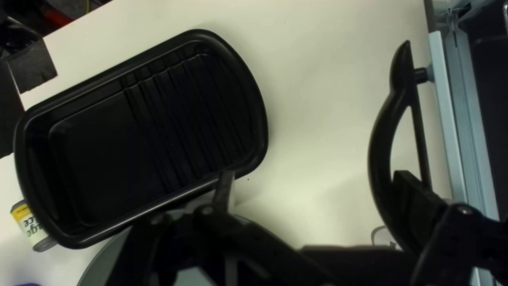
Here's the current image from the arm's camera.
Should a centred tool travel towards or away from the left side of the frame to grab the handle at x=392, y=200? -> away from
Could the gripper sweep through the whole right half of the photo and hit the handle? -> yes
